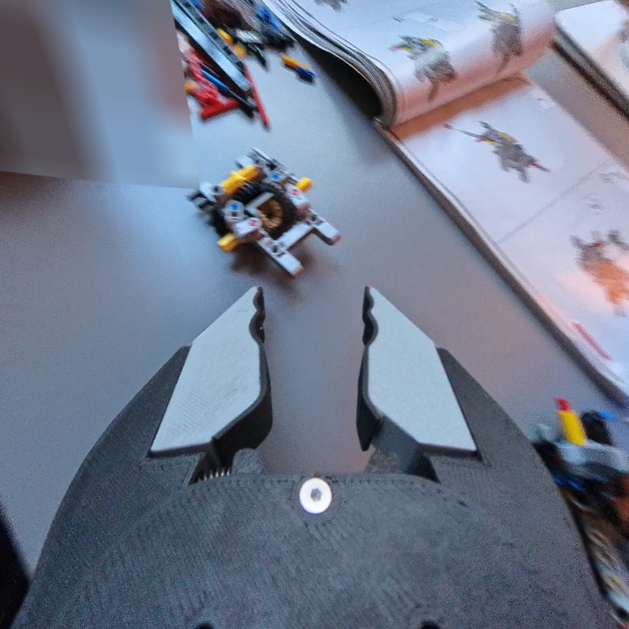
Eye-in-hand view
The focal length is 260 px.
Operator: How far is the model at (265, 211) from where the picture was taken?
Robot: 0.161 m
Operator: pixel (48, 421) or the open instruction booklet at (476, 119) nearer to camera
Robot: pixel (48, 421)
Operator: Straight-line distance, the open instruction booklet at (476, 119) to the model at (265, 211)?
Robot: 0.219 m
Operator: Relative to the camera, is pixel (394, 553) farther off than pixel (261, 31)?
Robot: no
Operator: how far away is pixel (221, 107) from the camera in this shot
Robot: 0.194 m
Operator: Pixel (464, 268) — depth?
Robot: 0.193 m
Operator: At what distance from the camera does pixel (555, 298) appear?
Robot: 0.192 m
